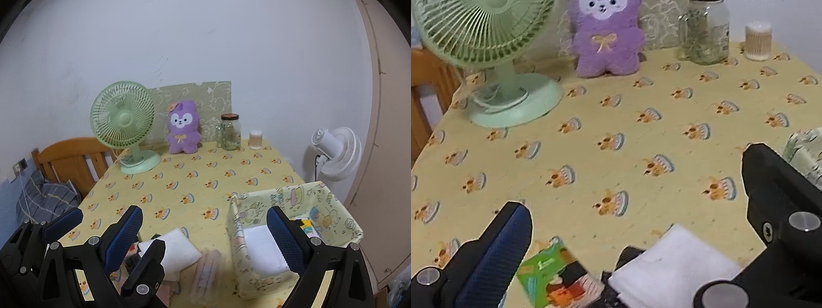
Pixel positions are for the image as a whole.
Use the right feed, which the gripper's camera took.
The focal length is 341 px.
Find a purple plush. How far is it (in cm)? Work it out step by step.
Location: (605, 21)
Edge pixels: (571, 22), (639, 15)
Span in the image = sqrt((639 - 571)^2 + (22 - 15)^2) = 68 px
Physical span: about 12.8 cm
Depth = focal length * physical span / span in the image = 341 * 12.8 / 68 = 64.2 cm
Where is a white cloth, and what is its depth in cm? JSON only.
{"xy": [676, 278], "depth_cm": 21.5}
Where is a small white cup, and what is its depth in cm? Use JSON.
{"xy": [759, 41], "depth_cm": 65.0}
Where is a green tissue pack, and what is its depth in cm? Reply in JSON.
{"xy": [560, 284], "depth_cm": 23.7}
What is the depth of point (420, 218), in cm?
31.7
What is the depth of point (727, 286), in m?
0.053
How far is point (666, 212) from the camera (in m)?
0.336
